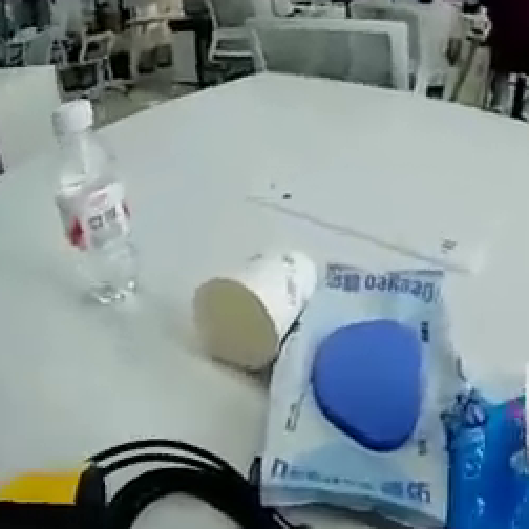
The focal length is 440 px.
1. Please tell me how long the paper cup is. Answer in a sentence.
The object referred to as the paper cup is roughly 94 mm long.
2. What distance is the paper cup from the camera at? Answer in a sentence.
The distance from the camera to the paper cup is 293 mm.
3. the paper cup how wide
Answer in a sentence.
For the paper cup, the width is 65 mm.
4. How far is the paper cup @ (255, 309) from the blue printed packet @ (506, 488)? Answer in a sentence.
distance from the paper cup to the blue printed packet is roughly 193 mm
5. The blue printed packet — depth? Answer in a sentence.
The camera's distance to the blue printed packet comes out to 208 mm.
